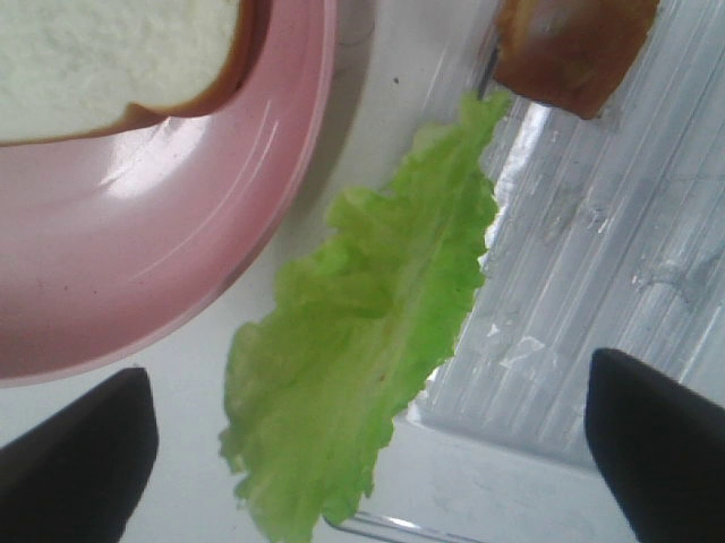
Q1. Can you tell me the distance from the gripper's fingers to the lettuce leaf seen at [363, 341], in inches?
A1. 0.5 inches

